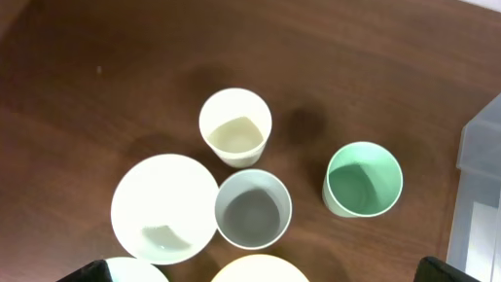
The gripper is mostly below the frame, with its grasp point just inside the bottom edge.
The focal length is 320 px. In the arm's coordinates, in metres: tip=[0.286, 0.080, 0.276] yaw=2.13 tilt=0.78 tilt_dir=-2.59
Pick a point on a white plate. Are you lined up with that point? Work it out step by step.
White plate: at (163, 222)
Spot straight below the gripper: (263, 272)
Gap right in the picture ≈ -0.122 m
Gap up in the picture ≈ 0.056 m
Picture right, in the arm's axes = (cos(yaw), sin(yaw)) = (cos(2.13), sin(2.13)) = (-0.531, 0.848)
Picture up, in the arm's axes = (-sin(yaw), cos(yaw)) = (-0.848, -0.531)
Move = gap right * picture right + gap up * picture up = -0.122 * (-0.531, 0.848) + 0.056 * (-0.848, -0.531) = (0.017, -0.133) m
New position = tip + move = (0.286, 0.080) + (0.017, -0.133) = (0.303, -0.053) m
Length of the move = sqrt(0.017^2 + (-0.133)^2) = 0.134 m
Lined up (within 0.02 m)? 0.134 >= 0.02, so no
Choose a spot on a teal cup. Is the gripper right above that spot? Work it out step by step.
Teal cup: at (362, 184)
Spot straight below the gripper: (263, 272)
Gap right in the picture ≈ 0.122 m
Gap up in the picture ≈ 0.105 m
Picture right, in the arm's axes = (cos(yaw), sin(yaw)) = (cos(2.13), sin(2.13)) = (-0.531, 0.848)
Picture up, in the arm's axes = (-sin(yaw), cos(yaw)) = (-0.848, -0.531)
Move = gap right * picture right + gap up * picture up = 0.122 * (-0.531, 0.848) + 0.105 * (-0.848, -0.531) = (-0.154, 0.048) m
New position = tip + move = (0.286, 0.080) + (-0.154, 0.048) = (0.132, 0.128) m
Length of the move = sqrt((-0.154)^2 + 0.048^2) = 0.161 m
Lined up (within 0.02 m)? 0.161 >= 0.02, so no
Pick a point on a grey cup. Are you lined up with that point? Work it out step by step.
Grey cup: at (254, 203)
Spot straight below the gripper: (263, 272)
Gap right in the picture ≈ -0.012 m
Gap up in the picture ≈ 0.079 m
Picture right, in the arm's axes = (cos(yaw), sin(yaw)) = (cos(2.13), sin(2.13)) = (-0.531, 0.848)
Picture up, in the arm's axes = (-sin(yaw), cos(yaw)) = (-0.848, -0.531)
Move = gap right * picture right + gap up * picture up = -0.012 * (-0.531, 0.848) + 0.079 * (-0.848, -0.531) = (-0.061, -0.052) m
New position = tip + move = (0.286, 0.080) + (-0.061, -0.052) = (0.225, 0.028) m
Length of the move = sqrt((-0.061)^2 + (-0.052)^2) = 0.080 m
Lined up (within 0.02 m)? 0.080 >= 0.02, so no
